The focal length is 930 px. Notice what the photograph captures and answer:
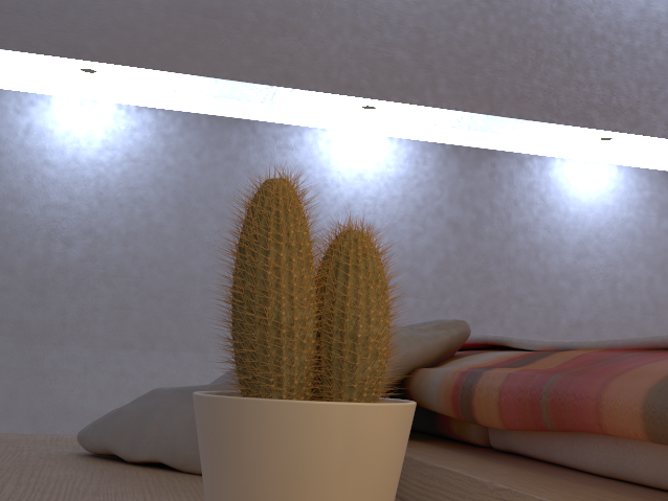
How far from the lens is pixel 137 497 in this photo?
3.34ft

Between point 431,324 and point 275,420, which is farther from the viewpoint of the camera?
point 431,324

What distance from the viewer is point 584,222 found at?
3.60 meters

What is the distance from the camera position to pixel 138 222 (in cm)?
319

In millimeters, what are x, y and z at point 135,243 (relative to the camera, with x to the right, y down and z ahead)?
(-666, -24, 3177)

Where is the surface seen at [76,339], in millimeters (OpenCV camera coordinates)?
(-842, 294, 3099)

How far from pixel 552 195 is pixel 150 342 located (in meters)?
1.61

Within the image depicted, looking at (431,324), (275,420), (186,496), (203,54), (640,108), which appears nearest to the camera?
(275,420)

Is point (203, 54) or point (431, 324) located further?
point (203, 54)

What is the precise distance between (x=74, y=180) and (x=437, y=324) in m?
2.06

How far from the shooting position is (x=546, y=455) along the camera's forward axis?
1.01 meters

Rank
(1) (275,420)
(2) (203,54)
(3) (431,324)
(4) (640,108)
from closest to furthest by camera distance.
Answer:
(1) (275,420) < (3) (431,324) < (2) (203,54) < (4) (640,108)

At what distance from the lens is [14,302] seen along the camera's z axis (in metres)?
3.06

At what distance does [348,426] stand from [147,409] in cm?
87

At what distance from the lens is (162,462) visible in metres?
1.27

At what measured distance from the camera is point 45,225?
312 cm

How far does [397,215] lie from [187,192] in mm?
758

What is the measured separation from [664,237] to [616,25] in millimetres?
865

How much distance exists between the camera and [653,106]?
347 cm

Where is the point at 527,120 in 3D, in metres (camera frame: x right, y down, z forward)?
(0.70, -0.47, 3.34)

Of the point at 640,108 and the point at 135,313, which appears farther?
the point at 640,108

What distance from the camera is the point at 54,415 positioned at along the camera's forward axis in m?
3.05

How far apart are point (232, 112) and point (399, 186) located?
2.15ft
